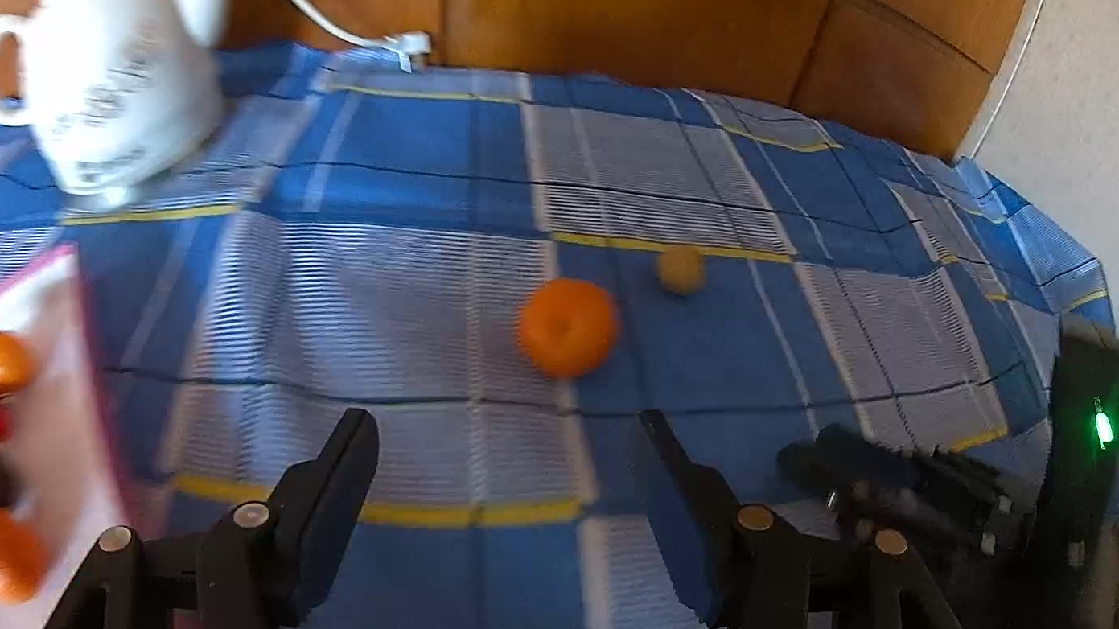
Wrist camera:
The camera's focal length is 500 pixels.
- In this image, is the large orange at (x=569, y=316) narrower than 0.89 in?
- no
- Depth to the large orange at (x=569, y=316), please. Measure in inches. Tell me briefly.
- 7.8 in.
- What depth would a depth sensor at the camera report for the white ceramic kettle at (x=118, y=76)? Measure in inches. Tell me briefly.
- 8.3 in or so.
